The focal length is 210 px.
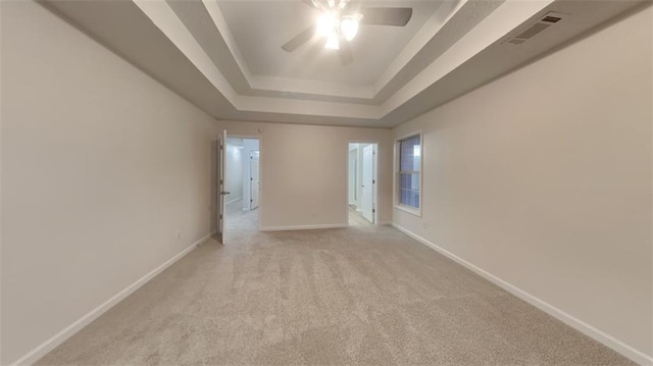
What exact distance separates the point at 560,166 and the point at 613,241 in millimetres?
630

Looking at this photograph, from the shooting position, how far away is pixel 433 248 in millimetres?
3418

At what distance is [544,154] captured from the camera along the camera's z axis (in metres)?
1.93

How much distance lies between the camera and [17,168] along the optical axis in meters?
1.27

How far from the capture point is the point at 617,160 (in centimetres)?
149

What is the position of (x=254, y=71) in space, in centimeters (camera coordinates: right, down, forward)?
(-108, -167, 320)

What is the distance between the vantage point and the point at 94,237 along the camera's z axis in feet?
5.75

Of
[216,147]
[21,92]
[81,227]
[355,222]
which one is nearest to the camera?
[21,92]

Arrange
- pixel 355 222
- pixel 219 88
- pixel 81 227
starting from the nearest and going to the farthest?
1. pixel 81 227
2. pixel 219 88
3. pixel 355 222

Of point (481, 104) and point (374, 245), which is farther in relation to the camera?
point (374, 245)

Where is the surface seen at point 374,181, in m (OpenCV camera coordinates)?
(1.14, -0.02, 4.99)

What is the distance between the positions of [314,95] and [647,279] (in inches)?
151

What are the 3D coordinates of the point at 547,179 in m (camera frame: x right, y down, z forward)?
(1.99, -0.03, 1.91)

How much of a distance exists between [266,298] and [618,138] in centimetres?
303

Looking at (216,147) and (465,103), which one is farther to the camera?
(216,147)

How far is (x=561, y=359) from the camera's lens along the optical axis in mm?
1405

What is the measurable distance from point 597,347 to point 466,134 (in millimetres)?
2235

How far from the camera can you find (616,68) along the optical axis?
1488 mm

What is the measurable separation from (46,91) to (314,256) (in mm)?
2908

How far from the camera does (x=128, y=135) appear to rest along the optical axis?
6.73 feet

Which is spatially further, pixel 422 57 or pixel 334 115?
pixel 334 115

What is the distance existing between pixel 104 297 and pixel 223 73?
271 centimetres

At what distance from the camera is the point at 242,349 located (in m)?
1.46
